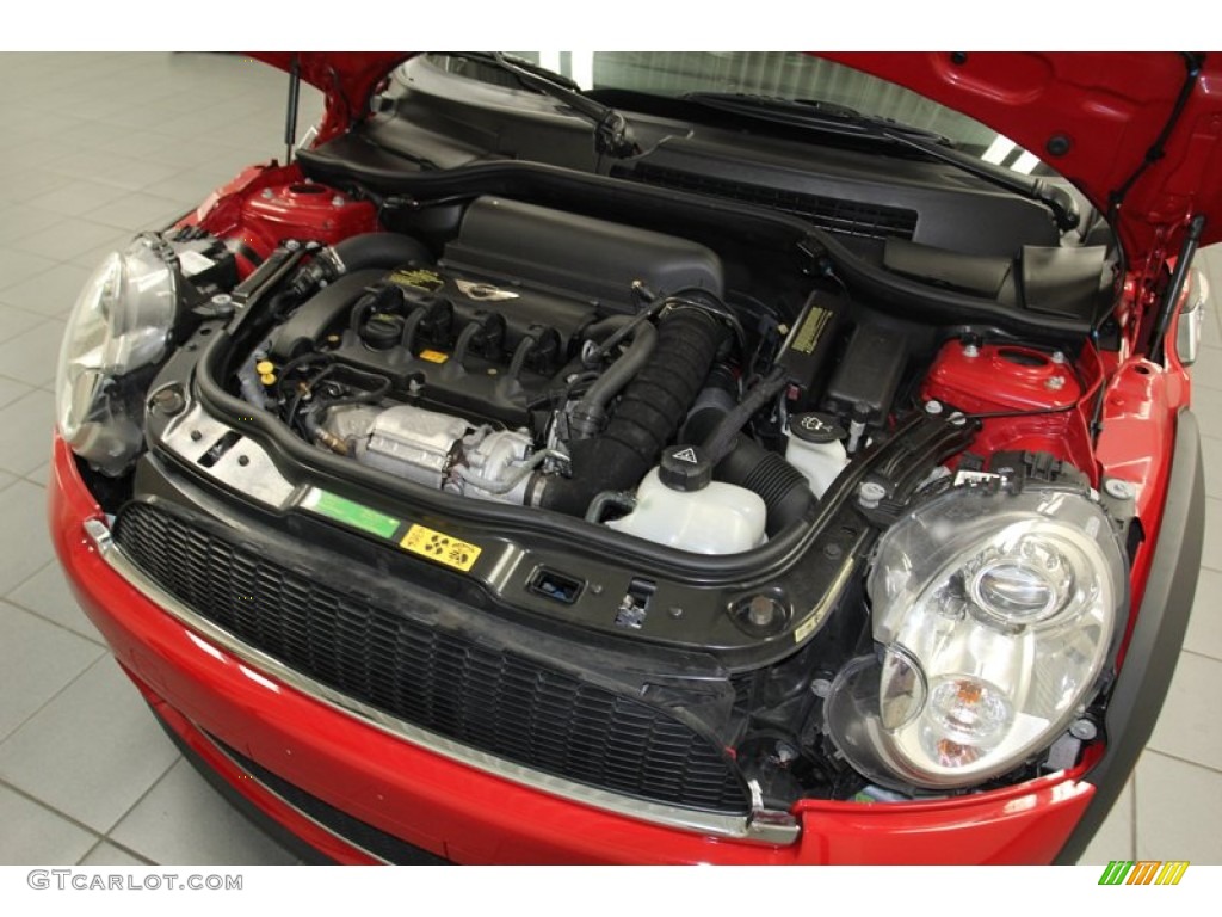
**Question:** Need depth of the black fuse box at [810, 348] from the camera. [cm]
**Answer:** Roughly 182.3 cm from the viewpoint.

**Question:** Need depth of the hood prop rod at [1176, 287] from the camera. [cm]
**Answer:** Roughly 182.1 cm from the viewpoint.

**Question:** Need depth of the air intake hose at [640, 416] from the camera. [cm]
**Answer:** Roughly 164.3 cm from the viewpoint.

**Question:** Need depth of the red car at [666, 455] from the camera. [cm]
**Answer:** Roughly 156.4 cm from the viewpoint.

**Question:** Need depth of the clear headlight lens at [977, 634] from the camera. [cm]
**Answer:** Roughly 139.4 cm from the viewpoint.

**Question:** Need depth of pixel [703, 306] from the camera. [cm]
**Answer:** Roughly 183.7 cm from the viewpoint.

